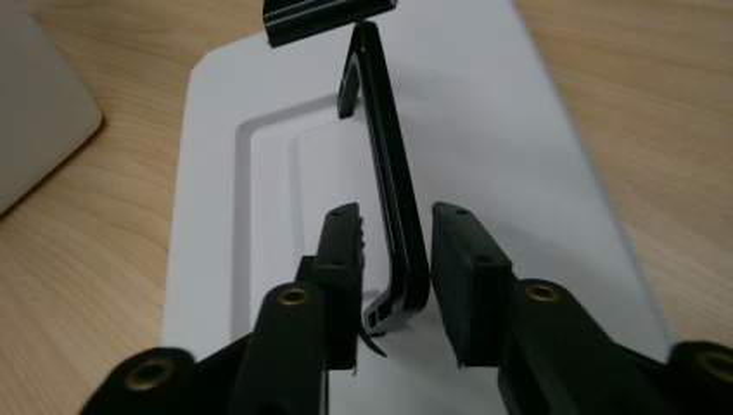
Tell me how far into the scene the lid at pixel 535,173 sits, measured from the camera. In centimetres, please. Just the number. 14.0
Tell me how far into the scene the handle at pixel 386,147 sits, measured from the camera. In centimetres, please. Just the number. 8.9
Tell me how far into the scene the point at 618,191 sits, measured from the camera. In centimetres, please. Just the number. 14.9
